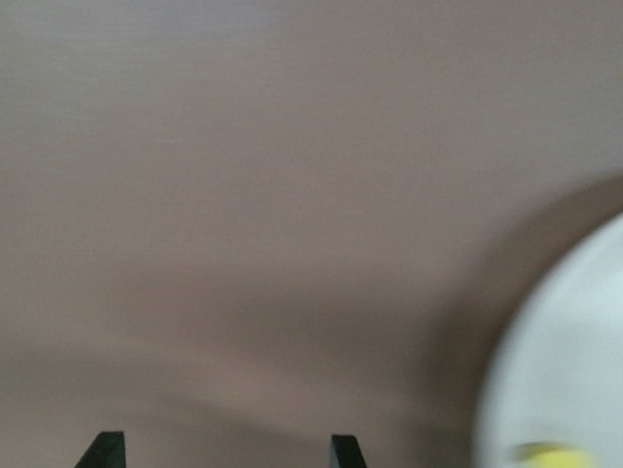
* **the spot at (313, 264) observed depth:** 0.21 m
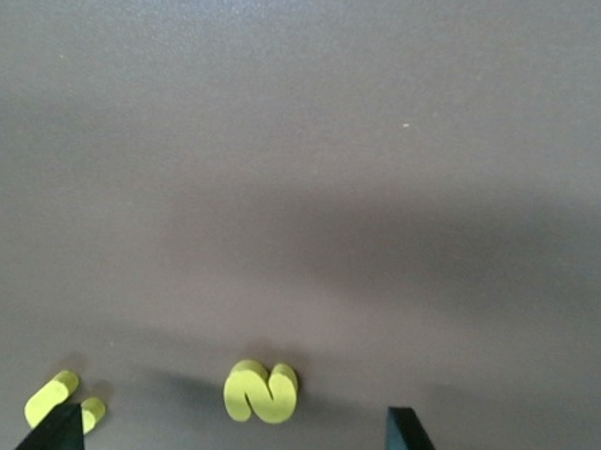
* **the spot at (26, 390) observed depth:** 0.19 m
